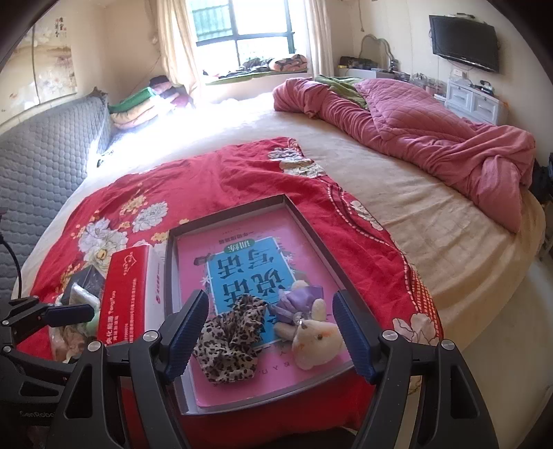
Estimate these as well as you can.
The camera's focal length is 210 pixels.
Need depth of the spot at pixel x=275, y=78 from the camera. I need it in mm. 2285
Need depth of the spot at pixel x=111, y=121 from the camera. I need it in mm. 1235
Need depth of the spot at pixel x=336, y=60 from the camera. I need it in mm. 2152
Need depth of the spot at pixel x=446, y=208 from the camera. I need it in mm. 343
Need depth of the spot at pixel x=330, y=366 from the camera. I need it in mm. 189
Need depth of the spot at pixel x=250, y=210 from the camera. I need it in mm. 378
